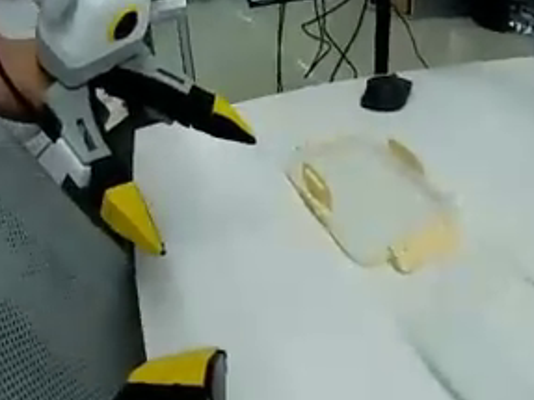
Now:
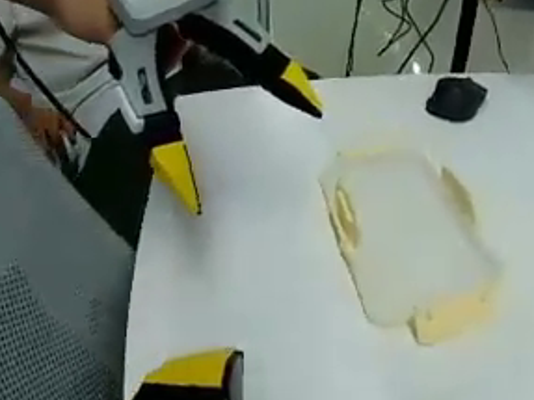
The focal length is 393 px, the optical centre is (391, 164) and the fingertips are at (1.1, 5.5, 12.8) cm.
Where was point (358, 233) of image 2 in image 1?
[330, 198]
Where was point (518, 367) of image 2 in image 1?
[491, 279]
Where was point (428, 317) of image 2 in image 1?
[404, 250]
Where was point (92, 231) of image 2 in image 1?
[91, 237]
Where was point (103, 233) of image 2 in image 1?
[101, 238]
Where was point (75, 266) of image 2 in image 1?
[82, 267]
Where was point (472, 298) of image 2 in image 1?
[439, 235]
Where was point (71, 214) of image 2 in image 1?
[72, 221]
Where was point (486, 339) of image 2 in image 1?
[458, 262]
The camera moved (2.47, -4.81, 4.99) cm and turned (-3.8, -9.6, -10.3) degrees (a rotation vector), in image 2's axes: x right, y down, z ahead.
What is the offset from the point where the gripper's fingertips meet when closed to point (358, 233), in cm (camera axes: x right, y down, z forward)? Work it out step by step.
Match in image 1: (330, 198)
Lens distortion: small
Corrected for the turn = (330, 198) rotated by (3.8, 9.6, 10.3) degrees = (393, 166)
Parallax in y = 166 − 233 = -67 px
Pixels from centre = 166 − 164 = 2 px
Depth = (focal length × move down − pixels from centre × move ahead) ÷ parallax = (393 × (-4.81) − 2 × 4.99) ÷ (-67) = (-1890.33 − 9.98) ÷ (-67) = -1900.31 ÷ (-67) = 28.4 cm
Right of the camera = (x − centre x) × depth ÷ focal length = (358 − 391) × 28.4 ÷ 393 = -2.4 cm
Down from the camera = (y − centre y) × depth ÷ focal length = (233 − 164) × 28.4 ÷ 393 = 5.0 cm
From the fingertips = (right, down, depth) − fingertips = (-2.4, 5.0, 28.4) − (1.1, 5.5, 12.8) = (-3.5, -0.5, 15.6) cm
If I closed now, would that point be between the fingertips? no
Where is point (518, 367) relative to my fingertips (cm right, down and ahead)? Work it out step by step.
Match in image 1: (491, 279)
Lens distortion: too large to triangulate
Estimated depth ≈ 22.2 cm
Right of the camera ≈ 8.2 cm
Down from the camera ≈ 13.2 cm
From the fingertips = (right, down, depth) − fingertips = (8.2, 13.2, 22.2) − (1.1, 5.5, 12.8) = (7.1, 7.7, 9.4) cm
If I closed now, would that point be between the fingertips? no
